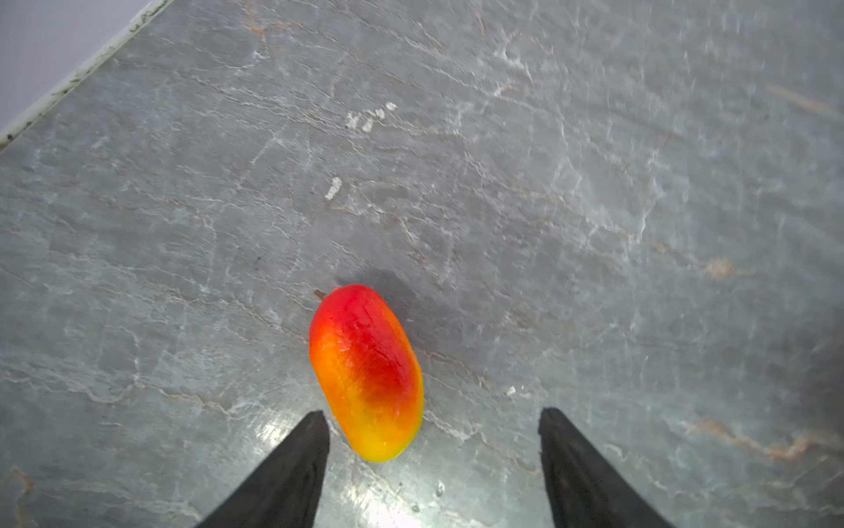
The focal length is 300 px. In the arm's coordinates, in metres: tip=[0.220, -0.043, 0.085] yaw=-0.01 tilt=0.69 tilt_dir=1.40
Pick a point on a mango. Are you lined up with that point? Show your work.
Mango: pixel (365, 372)
Going straight down, the gripper lands at: (409, 399)
Error right in the image ≈ -0.020 m
Error up in the image ≈ 0.012 m
Image right, in the arm's axes = (cos(yaw), sin(yaw)) = (cos(-0.01), sin(-0.01)) = (1.000, -0.010)
Image up, in the arm's axes = (-sin(yaw), cos(yaw)) = (0.010, 1.000)
Move = error right × image right + error up × image up = -0.020 × (1.000, -0.010) + 0.012 × (0.010, 1.000) = (-0.020, 0.012) m
Target = tip + move = (0.220, -0.043) + (-0.020, 0.012) = (0.200, -0.031) m
Length of the move = √((-0.020)² + 0.012²) = 0.023 m
Lined up (within 0.02 m)? 0.023 ≥ 0.02, so no
